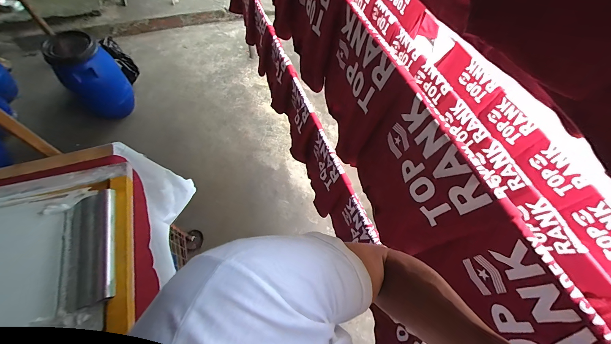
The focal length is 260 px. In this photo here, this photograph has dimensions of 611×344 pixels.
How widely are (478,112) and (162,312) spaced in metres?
1.92

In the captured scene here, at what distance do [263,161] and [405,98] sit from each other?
4.585 ft

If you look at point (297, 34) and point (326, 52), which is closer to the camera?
point (326, 52)

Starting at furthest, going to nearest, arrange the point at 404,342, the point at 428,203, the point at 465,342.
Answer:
the point at 404,342 → the point at 428,203 → the point at 465,342

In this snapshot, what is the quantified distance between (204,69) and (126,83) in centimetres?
67.3

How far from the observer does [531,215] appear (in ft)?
3.82

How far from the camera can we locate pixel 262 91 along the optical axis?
214.4 cm

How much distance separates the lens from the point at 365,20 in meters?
0.61

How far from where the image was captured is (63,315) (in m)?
0.54

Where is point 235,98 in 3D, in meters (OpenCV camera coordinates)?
(-0.572, -0.596, 2.095)

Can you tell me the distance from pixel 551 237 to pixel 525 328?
1025 millimetres

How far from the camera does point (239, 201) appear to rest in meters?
1.75

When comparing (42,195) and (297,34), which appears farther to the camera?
(297,34)

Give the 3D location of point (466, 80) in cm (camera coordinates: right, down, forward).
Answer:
(102.5, -58.2, 163.8)

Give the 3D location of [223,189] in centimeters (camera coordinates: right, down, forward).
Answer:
(-56.3, 11.8, 177.3)

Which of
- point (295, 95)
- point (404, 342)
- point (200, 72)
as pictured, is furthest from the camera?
point (200, 72)

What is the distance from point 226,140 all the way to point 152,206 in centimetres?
97.2

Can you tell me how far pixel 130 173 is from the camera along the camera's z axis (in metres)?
0.71

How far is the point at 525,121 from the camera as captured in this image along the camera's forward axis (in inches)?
55.53

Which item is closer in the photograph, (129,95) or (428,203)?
(428,203)

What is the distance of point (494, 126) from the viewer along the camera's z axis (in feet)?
5.07

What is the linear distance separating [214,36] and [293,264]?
2829 mm

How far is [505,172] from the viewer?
1.23 meters
